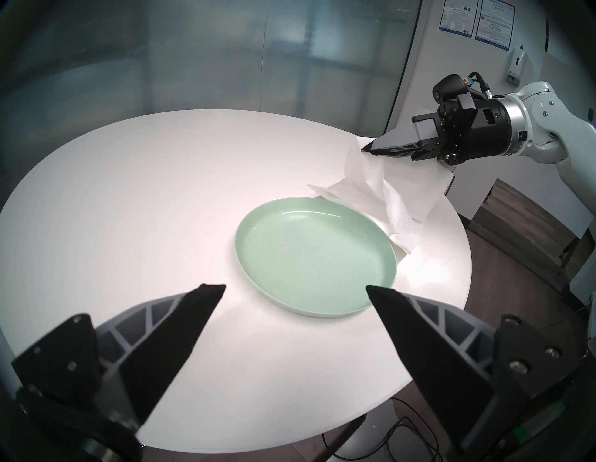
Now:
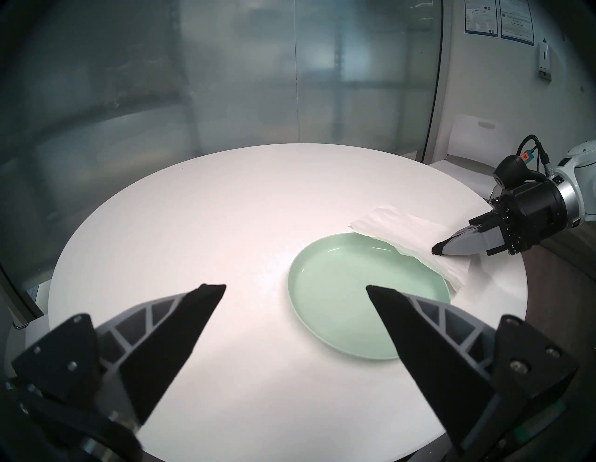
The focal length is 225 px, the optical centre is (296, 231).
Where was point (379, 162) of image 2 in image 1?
[339, 140]
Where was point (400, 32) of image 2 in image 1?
[373, 19]
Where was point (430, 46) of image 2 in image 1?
[401, 38]
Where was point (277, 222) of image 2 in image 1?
[230, 184]
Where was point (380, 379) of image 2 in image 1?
[327, 334]
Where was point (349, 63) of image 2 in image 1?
[319, 40]
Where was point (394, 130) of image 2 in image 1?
[355, 116]
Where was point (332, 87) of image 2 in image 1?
[299, 63]
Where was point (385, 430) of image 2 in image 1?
[332, 386]
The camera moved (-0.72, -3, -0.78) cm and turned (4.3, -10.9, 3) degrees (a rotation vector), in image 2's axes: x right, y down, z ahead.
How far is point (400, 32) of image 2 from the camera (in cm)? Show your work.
Match in image 1: (373, 19)
Lens distortion: too large to triangulate
Estimated depth ≈ 113.3 cm
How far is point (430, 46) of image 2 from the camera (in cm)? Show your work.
Match in image 1: (401, 38)
Lens distortion: too large to triangulate
Estimated depth ≈ 137.2 cm
